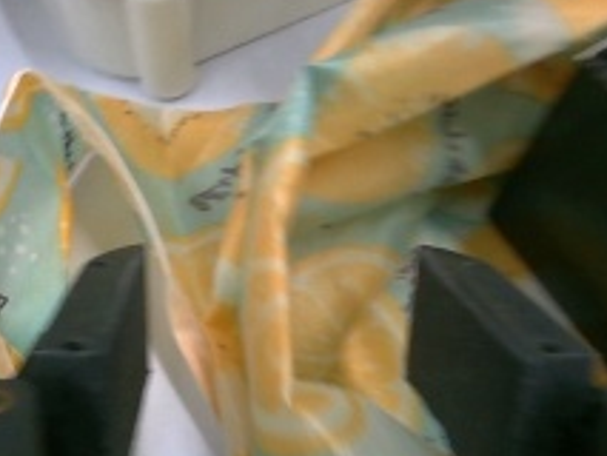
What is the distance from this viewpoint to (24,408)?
5.7 centimetres

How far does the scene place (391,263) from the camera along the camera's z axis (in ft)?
0.48

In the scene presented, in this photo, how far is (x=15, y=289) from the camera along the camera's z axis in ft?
0.36

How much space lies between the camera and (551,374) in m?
0.07

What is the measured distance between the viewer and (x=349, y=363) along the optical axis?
0.443 ft

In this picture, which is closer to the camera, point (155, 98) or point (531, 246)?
point (531, 246)

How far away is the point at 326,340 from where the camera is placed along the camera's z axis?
0.14 m

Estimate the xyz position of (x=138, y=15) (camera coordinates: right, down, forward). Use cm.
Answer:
(-4.1, -5.2, 14.9)

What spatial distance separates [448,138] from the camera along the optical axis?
5.32 inches

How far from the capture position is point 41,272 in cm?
11.3

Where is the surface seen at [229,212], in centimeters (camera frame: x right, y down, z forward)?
(-1.6, -0.3, 13.4)

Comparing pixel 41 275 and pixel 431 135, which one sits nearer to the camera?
pixel 41 275

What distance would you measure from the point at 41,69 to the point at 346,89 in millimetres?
109

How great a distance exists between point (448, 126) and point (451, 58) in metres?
0.02

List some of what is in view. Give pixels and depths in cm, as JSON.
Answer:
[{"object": "bag", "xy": [337, 198], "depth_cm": 13.0}]

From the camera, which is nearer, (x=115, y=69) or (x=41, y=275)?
(x=41, y=275)

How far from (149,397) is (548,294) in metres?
0.09

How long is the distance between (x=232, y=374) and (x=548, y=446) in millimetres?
60
